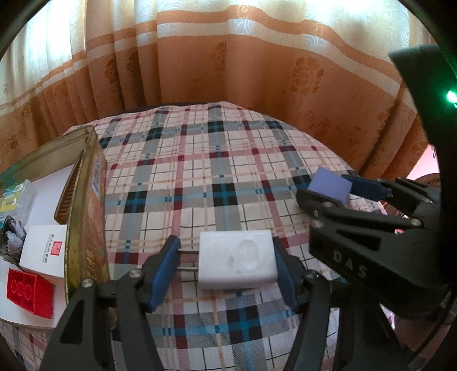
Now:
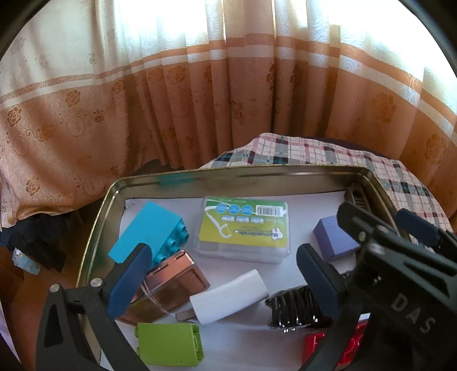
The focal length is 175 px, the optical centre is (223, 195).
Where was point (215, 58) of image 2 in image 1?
[76, 69]
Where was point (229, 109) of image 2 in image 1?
[94, 111]
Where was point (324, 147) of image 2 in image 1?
[111, 120]
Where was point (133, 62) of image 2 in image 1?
[36, 84]
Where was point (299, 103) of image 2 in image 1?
[141, 86]
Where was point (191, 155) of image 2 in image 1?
hidden
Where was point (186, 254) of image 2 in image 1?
out of view
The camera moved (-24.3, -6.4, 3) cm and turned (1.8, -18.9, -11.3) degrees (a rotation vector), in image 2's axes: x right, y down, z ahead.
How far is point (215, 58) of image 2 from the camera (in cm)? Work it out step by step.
Match in image 1: (76, 69)
Lens distortion: too large to triangulate
Estimated depth ≈ 40.1 cm
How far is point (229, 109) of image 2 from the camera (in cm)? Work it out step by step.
Match in image 1: (94, 111)
Lens distortion: too large to triangulate
Estimated depth ≈ 53.6 cm
